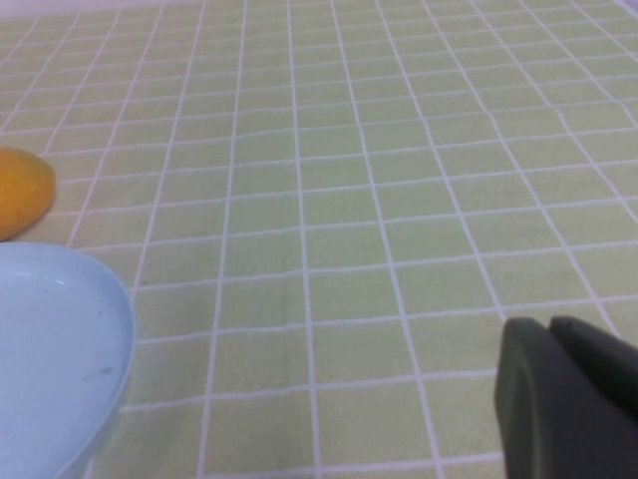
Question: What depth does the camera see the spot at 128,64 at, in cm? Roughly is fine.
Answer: 59 cm

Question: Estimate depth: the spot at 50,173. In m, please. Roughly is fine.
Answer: 0.42 m

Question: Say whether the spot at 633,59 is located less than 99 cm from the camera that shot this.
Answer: Yes

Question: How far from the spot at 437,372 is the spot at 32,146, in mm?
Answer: 366 mm

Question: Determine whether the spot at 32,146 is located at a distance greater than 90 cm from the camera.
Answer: No

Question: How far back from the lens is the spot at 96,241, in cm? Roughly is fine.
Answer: 39 cm

